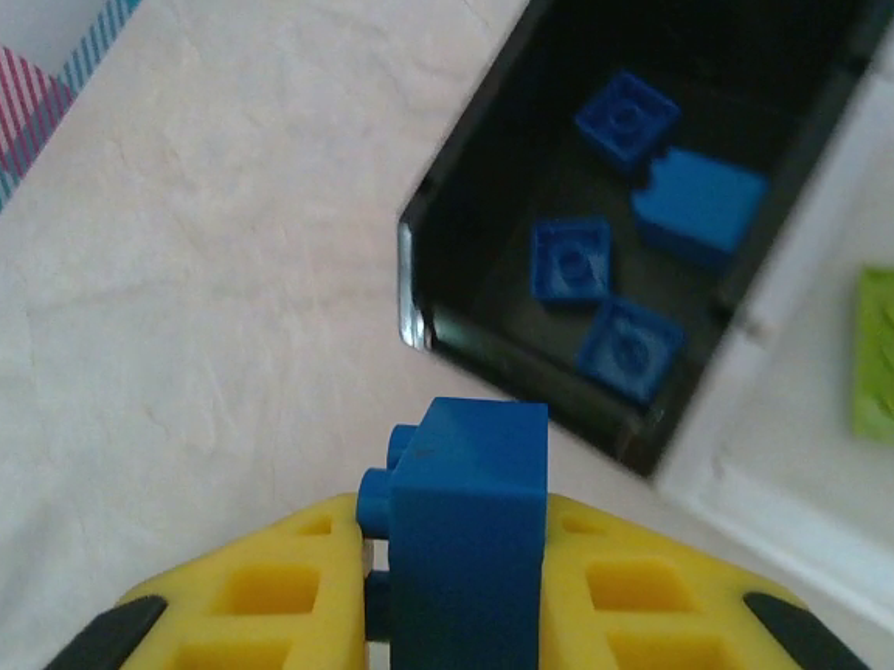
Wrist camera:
| width (the blue brick located at [629, 118]) | 0.03 metres. |
| the blue brick located at [629, 118] range from camera | 0.27 metres. |
| measured depth of the black container located at [756, 41] | 0.24 metres. |
